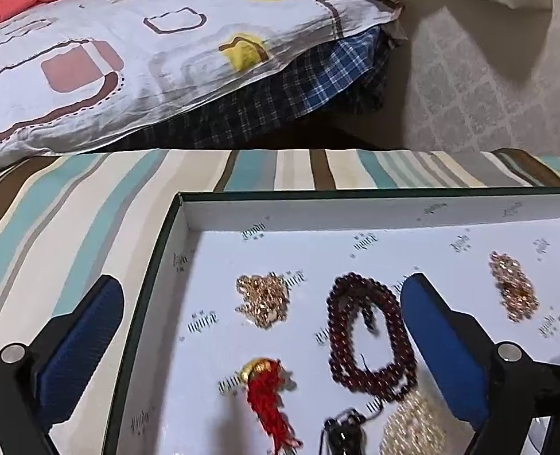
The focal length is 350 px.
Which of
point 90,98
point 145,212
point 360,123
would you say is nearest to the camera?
point 145,212

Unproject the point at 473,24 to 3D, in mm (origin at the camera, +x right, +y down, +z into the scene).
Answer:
(447, -436, 613)

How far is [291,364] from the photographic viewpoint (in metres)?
0.180

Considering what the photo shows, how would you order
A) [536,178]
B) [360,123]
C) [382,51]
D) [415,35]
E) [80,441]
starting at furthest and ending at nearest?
[360,123] → [382,51] → [415,35] → [536,178] → [80,441]

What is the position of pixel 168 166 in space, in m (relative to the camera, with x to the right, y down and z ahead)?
(-0.108, -0.059, 0.330)

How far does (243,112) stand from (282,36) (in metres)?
0.158

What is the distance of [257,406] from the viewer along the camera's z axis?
0.511 feet

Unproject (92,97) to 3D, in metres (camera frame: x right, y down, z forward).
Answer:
(-0.266, -0.178, 0.426)

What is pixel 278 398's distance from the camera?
0.167m

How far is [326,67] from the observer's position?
0.662 metres

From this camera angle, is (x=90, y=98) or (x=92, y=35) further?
(x=92, y=35)

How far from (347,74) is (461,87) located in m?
0.330

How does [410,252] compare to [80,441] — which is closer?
[80,441]

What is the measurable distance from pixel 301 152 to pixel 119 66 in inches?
13.41

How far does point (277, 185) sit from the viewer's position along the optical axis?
29.8cm

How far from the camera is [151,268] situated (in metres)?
0.186

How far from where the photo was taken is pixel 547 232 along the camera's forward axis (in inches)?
9.07

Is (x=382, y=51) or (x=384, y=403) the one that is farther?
(x=382, y=51)

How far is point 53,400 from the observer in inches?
2.51

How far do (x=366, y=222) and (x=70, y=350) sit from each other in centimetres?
20.2

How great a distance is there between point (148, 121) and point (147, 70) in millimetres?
91

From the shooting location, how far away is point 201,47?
520mm

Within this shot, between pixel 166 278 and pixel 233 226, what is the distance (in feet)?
0.207
